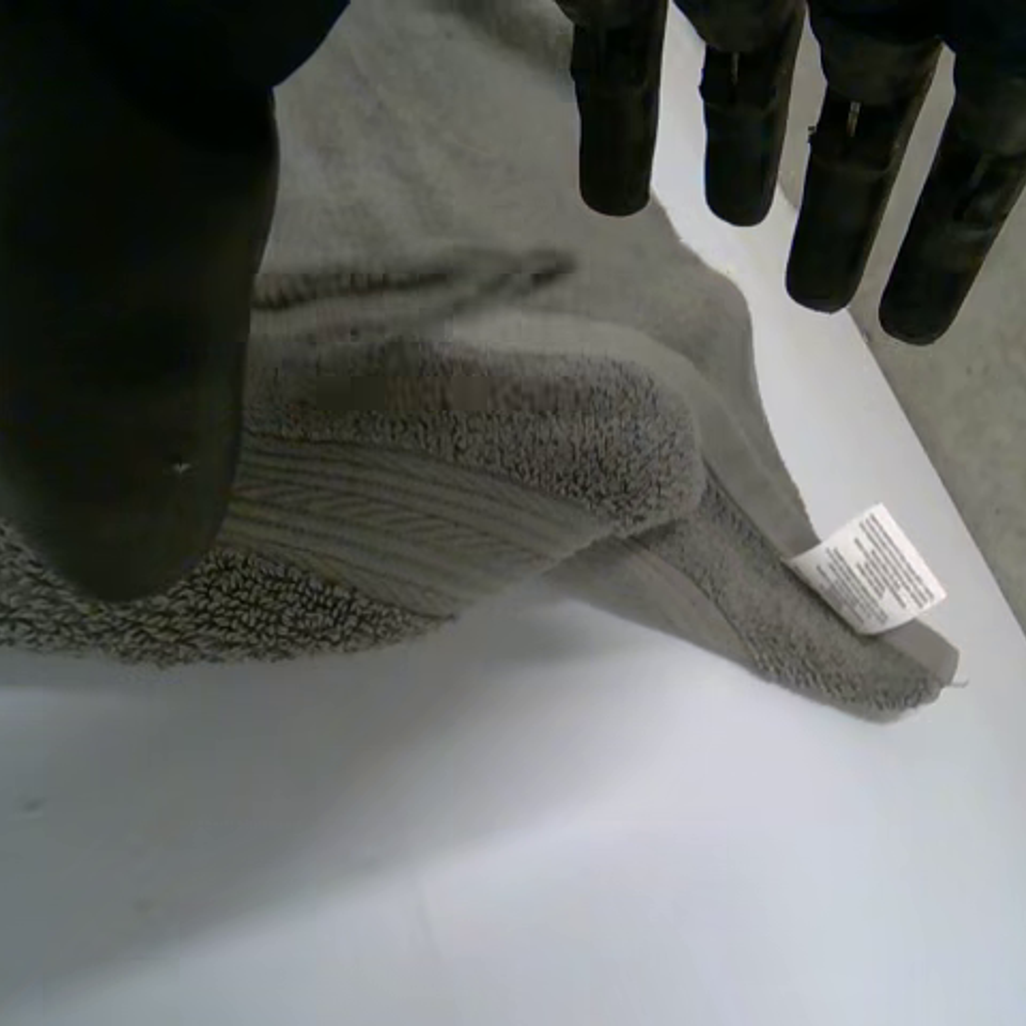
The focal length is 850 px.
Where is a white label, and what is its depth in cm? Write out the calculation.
Position in the image: (868, 571)
Edges: (832, 605), (911, 547)
Apparent span = √((911 − 832)² + (605 − 547)²) = 98 px
Physical span ≈ 3.6 cm
Depth = focal length × physical span ÷ apparent span = 850 × 3.6 ÷ 98 = 31.2 cm
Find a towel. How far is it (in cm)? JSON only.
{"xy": [501, 394], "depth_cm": 21.2}
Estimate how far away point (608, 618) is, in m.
0.265
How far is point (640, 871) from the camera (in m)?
0.227
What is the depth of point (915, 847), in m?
0.331
